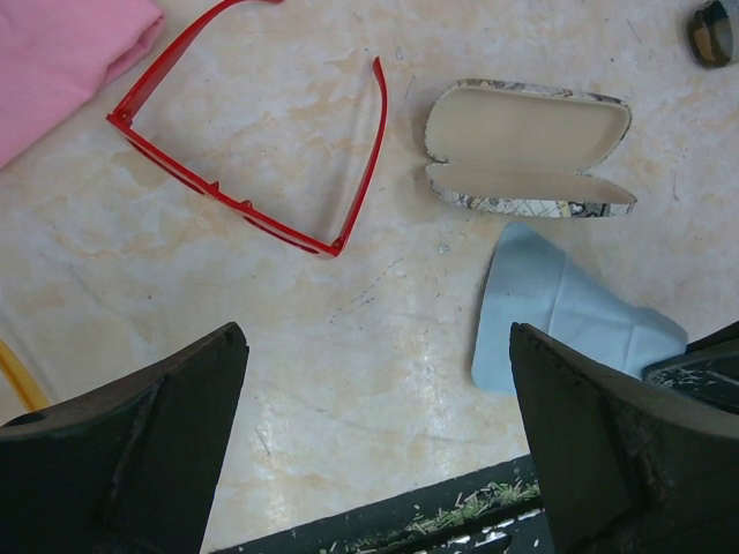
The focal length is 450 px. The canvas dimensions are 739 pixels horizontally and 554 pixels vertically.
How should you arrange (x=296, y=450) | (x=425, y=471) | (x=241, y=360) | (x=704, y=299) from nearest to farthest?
(x=241, y=360) < (x=296, y=450) < (x=425, y=471) < (x=704, y=299)

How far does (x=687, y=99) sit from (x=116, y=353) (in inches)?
19.93

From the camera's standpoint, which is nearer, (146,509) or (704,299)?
(146,509)

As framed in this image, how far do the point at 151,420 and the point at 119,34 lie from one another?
0.250 m

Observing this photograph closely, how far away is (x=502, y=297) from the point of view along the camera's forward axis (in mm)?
319

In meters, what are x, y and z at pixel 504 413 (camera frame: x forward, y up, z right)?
(0.337, -0.102, 0.096)

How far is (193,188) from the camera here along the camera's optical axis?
0.280m

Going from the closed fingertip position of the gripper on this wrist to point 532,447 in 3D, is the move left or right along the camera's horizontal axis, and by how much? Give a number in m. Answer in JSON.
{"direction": "right", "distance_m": 0.044}

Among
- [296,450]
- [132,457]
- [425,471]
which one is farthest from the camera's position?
[425,471]

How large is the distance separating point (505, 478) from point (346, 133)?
28.7cm

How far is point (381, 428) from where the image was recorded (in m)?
0.309

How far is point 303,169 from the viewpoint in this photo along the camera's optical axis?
0.303 meters

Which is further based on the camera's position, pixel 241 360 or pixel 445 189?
pixel 445 189

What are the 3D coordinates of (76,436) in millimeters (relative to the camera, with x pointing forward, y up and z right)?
(67, -24, -45)

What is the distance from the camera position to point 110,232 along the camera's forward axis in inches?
10.52

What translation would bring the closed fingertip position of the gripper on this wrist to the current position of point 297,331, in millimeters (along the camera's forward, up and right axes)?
(147, -16, -52)

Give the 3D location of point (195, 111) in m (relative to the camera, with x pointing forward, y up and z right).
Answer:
(0.285, 0.106, -0.114)

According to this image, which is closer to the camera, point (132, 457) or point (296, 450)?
point (132, 457)

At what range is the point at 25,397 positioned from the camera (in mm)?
245

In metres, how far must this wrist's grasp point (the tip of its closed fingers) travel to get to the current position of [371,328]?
0.162

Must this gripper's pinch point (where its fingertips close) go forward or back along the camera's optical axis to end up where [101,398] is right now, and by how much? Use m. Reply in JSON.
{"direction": "back", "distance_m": 0.063}

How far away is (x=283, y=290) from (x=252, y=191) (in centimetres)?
6.8

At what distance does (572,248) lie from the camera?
362mm

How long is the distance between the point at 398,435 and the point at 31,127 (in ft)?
0.950

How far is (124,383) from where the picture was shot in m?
0.096

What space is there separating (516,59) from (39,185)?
34.4 centimetres

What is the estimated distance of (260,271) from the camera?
291mm
